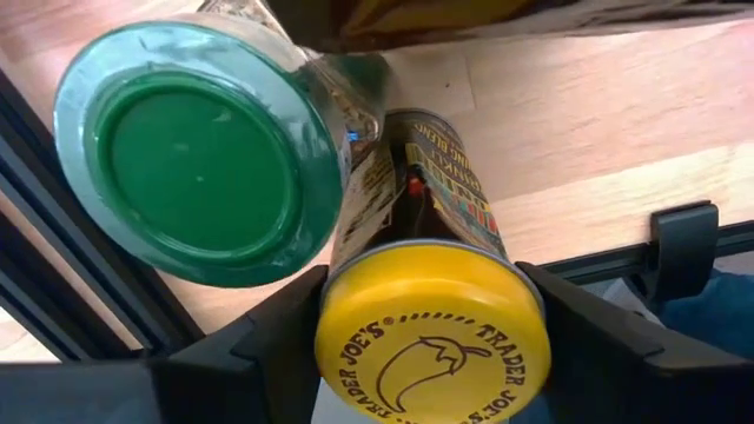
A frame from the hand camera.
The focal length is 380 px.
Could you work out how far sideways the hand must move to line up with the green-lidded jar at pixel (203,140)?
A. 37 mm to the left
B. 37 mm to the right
A
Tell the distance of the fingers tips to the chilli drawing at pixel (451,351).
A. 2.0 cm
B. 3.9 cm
B
